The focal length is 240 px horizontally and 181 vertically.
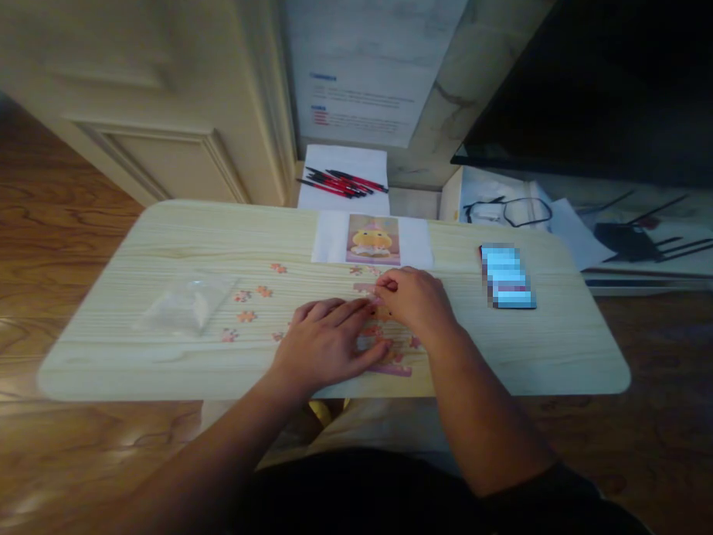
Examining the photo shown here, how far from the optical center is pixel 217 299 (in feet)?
1.154

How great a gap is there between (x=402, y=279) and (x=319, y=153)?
53.0 centimetres

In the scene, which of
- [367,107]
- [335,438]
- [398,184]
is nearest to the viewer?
[335,438]

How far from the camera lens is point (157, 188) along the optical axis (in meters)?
0.848

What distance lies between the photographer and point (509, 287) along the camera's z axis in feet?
1.302

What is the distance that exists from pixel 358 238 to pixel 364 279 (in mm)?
105

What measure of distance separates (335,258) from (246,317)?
0.174 m

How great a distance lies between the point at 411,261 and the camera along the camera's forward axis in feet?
1.403

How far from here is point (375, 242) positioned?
0.438 metres

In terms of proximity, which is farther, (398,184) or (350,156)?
(398,184)

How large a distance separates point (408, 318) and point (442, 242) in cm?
24.3

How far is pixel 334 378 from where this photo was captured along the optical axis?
10.74 inches

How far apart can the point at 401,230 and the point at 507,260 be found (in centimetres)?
21.2

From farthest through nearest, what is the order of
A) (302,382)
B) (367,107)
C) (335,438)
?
(367,107) → (335,438) → (302,382)

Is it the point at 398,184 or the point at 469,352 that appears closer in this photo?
the point at 469,352

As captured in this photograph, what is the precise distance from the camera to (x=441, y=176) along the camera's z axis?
0.807 metres

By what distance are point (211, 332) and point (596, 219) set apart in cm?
113.0

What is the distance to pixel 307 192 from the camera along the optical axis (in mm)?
575

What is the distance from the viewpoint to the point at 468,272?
1.406 ft

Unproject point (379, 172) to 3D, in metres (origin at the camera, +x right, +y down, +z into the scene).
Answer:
(0.061, -0.319, 0.624)

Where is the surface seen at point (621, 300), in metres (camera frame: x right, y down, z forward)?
(1.367, 0.225, 1.198)

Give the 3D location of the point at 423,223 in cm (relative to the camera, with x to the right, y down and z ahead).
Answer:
(13.2, -11.3, 47.6)

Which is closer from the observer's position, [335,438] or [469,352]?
[469,352]
